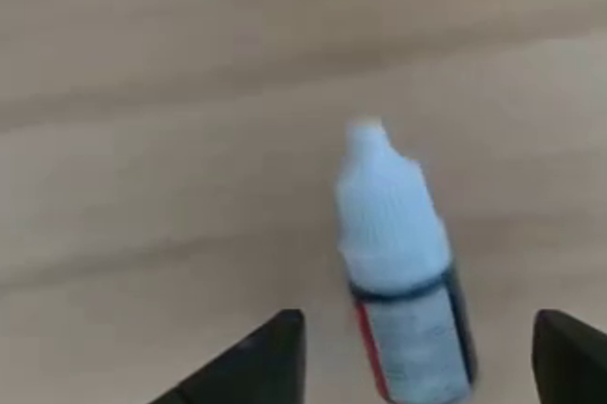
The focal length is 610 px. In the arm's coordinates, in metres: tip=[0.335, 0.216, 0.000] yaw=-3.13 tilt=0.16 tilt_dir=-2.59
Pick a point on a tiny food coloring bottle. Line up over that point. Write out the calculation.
Tiny food coloring bottle: at (403, 282)
Where the gripper would land: (405, 344)
Offset right in the image ≈ -0.003 m
Offset up in the image ≈ 0.015 m
Image right, in the arm's axes = (cos(yaw), sin(yaw)) = (cos(-3.13), sin(-3.13)) = (-1.000, -0.012)
Image up, in the arm's axes = (-sin(yaw), cos(yaw)) = (0.012, -1.000)
Move = offset right × image right + offset up × image up = -0.003 × (-1.000, -0.012) + 0.015 × (0.012, -1.000) = (0.003, -0.015) m
Target = tip + move = (0.335, 0.216) + (0.003, -0.015) = (0.338, 0.201) m
Length of the move = √(0.003² + (-0.015)²) = 0.015 m
Lined up to begin with (within 0.02 m)? 0.015 < 0.02, so yes
